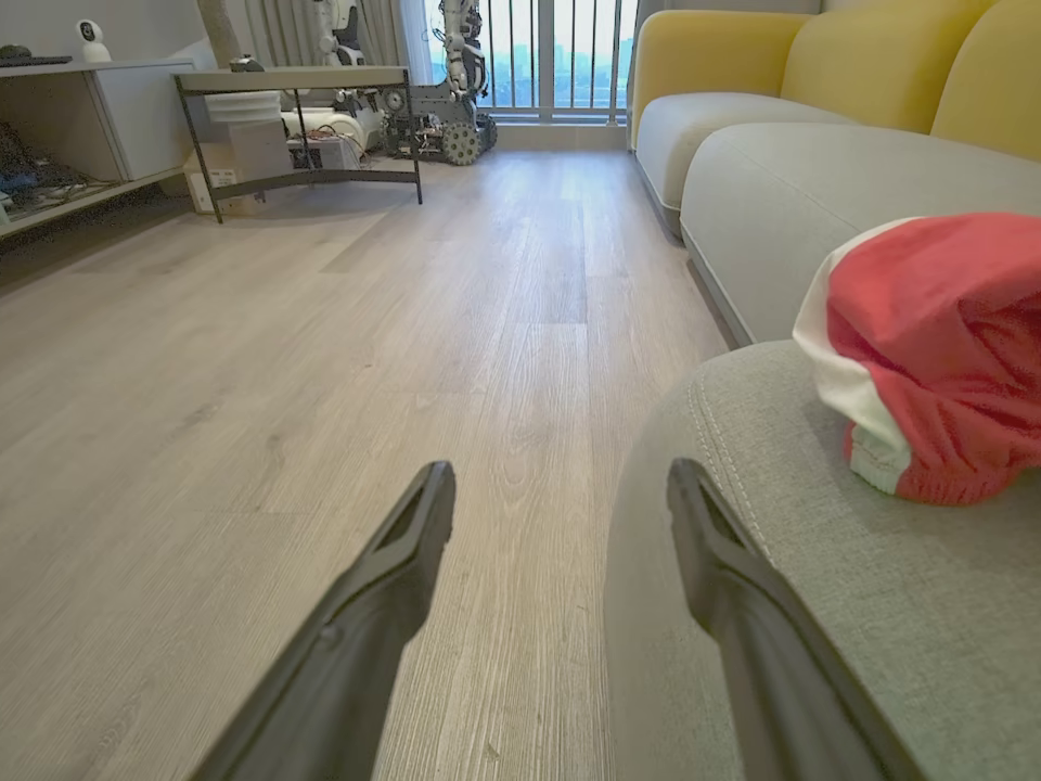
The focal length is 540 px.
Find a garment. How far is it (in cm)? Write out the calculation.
Location: (1017, 348)
Edges: (1020, 470), (1031, 217)
Apparent span = √((1031 - 1020)² + (470 - 217)²) = 253 px
True span ≈ 8.7 cm
Depth = focal length · true span / apparent span = 540 · 8.7 / 253 = 18.6 cm
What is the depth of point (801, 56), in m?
2.119
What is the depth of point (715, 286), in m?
1.130
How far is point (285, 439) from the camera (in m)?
0.848
